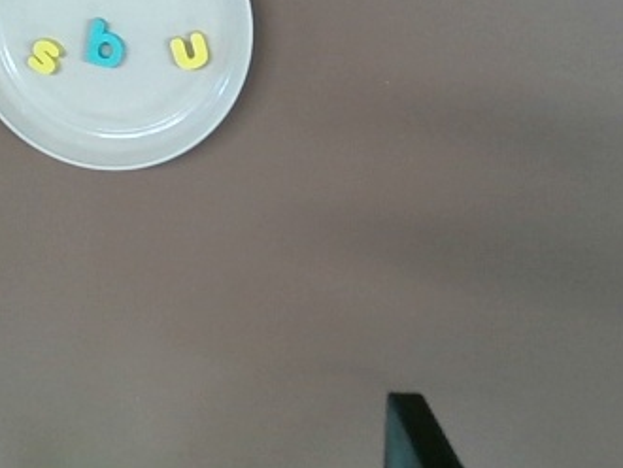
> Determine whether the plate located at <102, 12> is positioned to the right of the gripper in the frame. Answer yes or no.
no
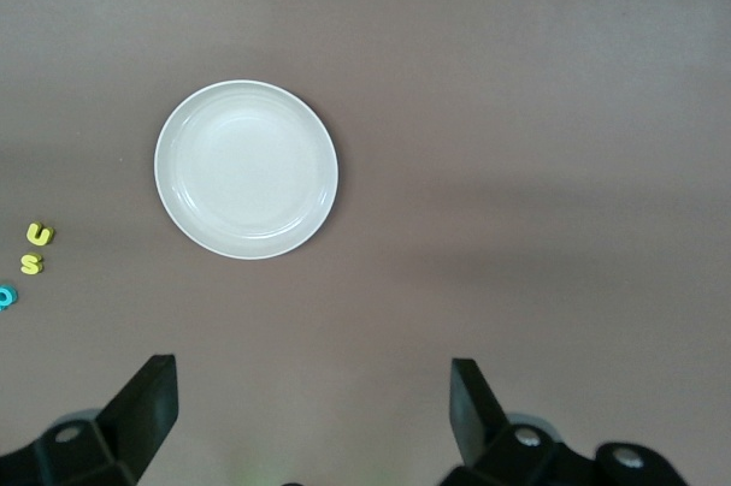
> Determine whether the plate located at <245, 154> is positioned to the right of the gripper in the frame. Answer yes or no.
no
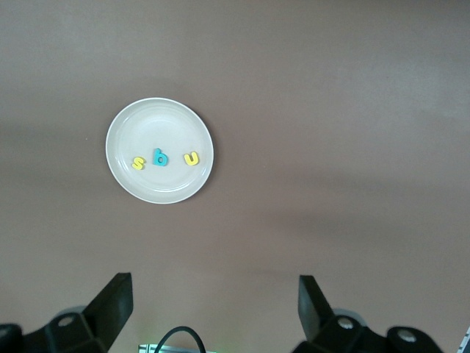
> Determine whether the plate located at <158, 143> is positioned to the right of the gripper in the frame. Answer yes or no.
no
